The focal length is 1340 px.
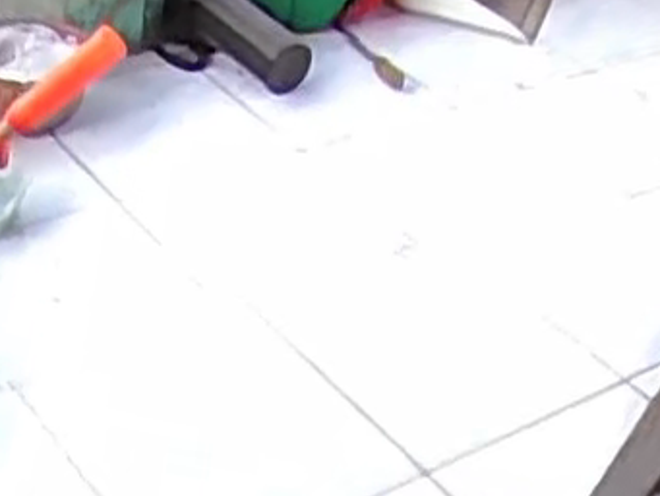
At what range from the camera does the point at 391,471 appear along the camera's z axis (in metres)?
1.768

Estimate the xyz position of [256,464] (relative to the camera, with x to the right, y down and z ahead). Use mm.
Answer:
(-95, 274, 1713)

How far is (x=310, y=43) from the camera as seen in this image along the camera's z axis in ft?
6.289

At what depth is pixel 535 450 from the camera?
4.441ft

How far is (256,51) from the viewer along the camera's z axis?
1872 millimetres

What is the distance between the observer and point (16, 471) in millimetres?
1228

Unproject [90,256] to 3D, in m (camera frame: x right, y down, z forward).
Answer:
(-0.287, 0.011, 1.585)

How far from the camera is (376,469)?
5.852 feet

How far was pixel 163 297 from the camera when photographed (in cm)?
165.3

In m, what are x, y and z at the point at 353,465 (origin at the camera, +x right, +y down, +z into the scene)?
(0.028, 0.282, 1.765)

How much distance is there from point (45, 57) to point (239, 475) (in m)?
0.607

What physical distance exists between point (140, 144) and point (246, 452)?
0.418 m

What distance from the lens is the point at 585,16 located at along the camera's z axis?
247.8 centimetres

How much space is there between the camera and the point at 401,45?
2.021m
